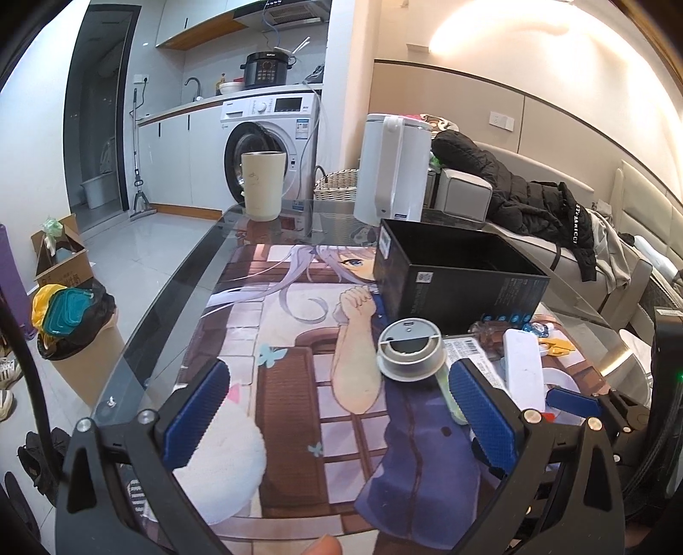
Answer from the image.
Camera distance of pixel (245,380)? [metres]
0.179 m
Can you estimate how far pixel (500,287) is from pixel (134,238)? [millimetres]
2029 mm
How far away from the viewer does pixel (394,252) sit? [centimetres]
24.0 cm
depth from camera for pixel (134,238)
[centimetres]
141.2 cm
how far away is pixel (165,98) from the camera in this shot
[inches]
61.6 in
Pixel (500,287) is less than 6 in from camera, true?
no
